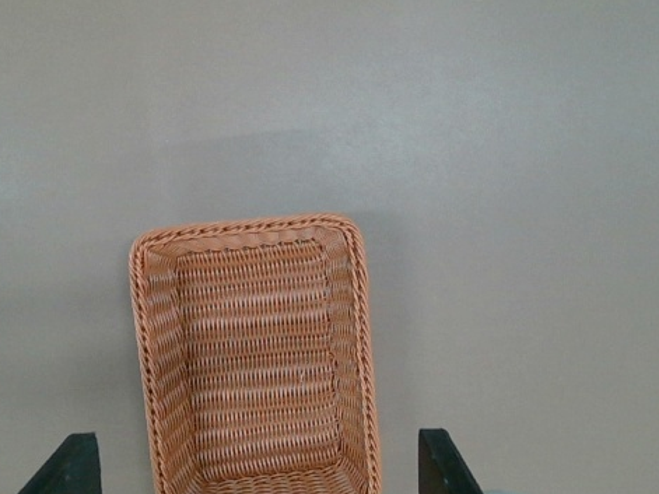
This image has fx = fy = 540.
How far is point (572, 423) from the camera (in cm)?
63.0
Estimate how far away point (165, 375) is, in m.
0.586
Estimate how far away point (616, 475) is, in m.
0.636
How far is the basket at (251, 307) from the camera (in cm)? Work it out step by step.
True size ≈ 23.8 cm
Opposite edges: (144, 386), (371, 364)
Apparent size = sqrt((371 - 144)^2 + (386 - 364)^2) = 228 px
Distance from the camera = focal length * true size / apparent size = 540 * 23.8 / 228 = 56.4 cm
